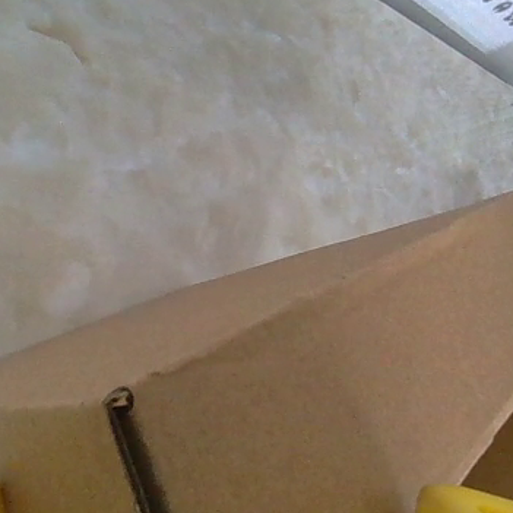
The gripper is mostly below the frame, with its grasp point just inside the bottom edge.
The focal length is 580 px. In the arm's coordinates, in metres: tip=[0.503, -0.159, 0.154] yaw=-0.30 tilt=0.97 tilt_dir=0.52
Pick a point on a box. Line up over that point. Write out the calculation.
Box: pixel (211, 456)
Spot straight below the gripper: (211, 511)
Error right in the picture ~ -0.015 m
Error up in the picture ~ 0.010 m
Picture right, in the arm's axes = (cos(yaw), sin(yaw)) = (cos(-0.30), sin(-0.30)) = (0.955, -0.296)
Picture up, in the arm's axes = (-sin(yaw), cos(yaw)) = (0.296, 0.955)
Move = error right * picture right + error up * picture up = -0.015 * (0.955, -0.296) + 0.010 * (0.296, 0.955) = (-0.011, 0.014) m
Goal = tip + move = (0.503, -0.159) + (-0.011, 0.014) = (0.492, -0.145) m
Distance to move = sqrt((-0.011)**2 + 0.014**2) = 0.018 m
Already lined up (within 0.02 m)? 0.018 < 0.02, so yes
